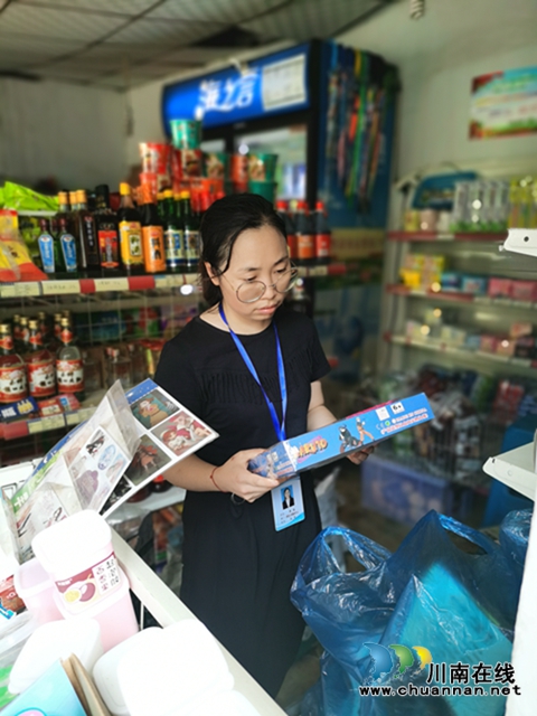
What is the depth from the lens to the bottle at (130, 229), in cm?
169.7
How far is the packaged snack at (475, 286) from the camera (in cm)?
228.5
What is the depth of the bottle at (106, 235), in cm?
167.6
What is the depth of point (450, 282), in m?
2.329
